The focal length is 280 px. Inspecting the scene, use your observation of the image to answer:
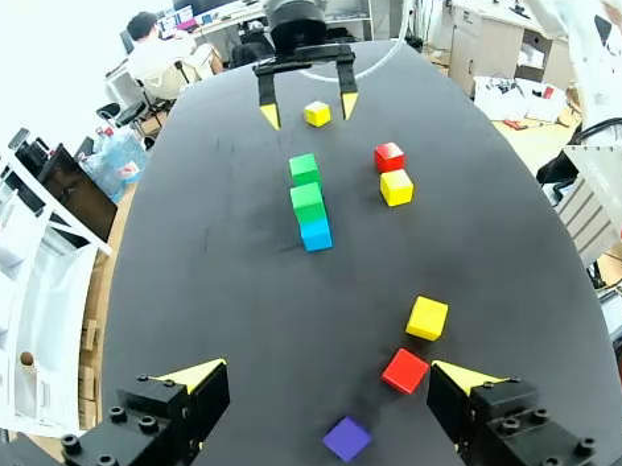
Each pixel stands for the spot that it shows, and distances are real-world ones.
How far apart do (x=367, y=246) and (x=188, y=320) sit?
23.0 centimetres

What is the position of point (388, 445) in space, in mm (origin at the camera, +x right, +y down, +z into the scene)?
(69, 191, 190)

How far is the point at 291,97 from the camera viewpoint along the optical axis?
53.9cm

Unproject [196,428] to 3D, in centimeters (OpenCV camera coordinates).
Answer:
(-3.9, 6.1, 6.8)

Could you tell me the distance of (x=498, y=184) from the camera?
327mm

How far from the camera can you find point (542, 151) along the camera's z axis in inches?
53.37

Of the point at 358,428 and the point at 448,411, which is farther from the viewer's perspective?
the point at 358,428

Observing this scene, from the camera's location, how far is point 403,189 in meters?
0.314

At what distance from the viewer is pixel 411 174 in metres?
0.360

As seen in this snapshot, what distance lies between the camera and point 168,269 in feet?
1.139

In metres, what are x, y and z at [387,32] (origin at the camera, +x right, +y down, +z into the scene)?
(0.789, -2.261, 2.413)

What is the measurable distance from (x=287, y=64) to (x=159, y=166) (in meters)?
0.333

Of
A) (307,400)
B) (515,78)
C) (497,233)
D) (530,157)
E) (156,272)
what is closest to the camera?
(307,400)

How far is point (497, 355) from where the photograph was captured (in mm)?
212

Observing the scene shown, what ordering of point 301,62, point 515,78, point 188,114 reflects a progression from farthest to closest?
point 515,78, point 188,114, point 301,62

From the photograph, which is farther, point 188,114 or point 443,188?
point 188,114

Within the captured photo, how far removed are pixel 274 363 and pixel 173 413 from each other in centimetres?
21.3

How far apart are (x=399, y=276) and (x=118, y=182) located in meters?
2.182

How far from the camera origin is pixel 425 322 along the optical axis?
22.4 centimetres

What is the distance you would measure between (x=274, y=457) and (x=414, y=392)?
5.90 inches

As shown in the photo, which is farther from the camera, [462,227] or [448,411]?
[462,227]

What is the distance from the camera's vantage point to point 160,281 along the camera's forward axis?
338mm

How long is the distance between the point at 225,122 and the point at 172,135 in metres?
0.142
